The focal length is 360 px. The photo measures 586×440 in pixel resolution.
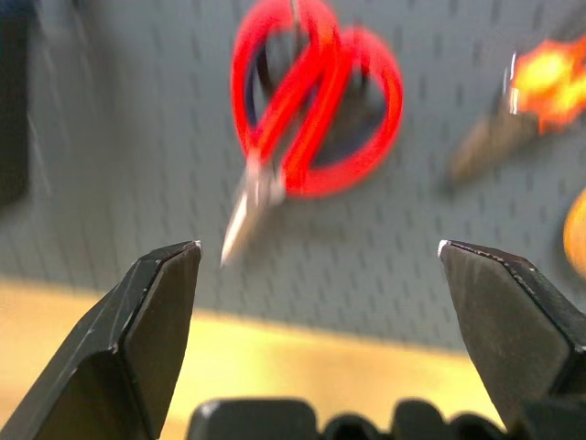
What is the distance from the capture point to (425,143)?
24.6 centimetres

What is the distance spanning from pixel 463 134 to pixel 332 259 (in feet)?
0.47

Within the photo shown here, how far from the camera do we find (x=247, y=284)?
1.115 feet

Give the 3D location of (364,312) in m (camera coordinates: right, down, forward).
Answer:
(0.069, 0.086, 0.346)

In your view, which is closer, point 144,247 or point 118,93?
point 118,93

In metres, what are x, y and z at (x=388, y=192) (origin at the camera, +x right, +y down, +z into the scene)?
(0.072, -0.022, 0.270)

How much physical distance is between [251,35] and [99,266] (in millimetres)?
263

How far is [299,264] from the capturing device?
0.32 m

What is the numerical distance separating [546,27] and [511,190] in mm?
106

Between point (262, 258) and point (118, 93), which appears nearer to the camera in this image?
point (118, 93)

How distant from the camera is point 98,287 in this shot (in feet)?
1.18

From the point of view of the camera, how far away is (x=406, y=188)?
26.7cm

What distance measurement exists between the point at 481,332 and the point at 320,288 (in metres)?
0.25

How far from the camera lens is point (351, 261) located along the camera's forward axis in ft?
1.03

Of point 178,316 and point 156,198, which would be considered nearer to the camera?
point 178,316

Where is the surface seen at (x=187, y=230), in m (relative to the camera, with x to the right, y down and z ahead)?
(-0.089, 0.007, 0.309)

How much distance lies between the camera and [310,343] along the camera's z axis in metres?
0.35

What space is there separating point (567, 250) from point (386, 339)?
176 millimetres

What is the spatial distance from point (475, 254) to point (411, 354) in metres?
0.30

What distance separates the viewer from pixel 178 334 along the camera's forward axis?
0.09 meters

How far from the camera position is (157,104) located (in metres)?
0.25

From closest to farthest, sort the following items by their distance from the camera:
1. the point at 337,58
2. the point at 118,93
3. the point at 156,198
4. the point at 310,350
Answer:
the point at 337,58 → the point at 118,93 → the point at 156,198 → the point at 310,350

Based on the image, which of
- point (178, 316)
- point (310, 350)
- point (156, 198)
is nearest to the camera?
point (178, 316)
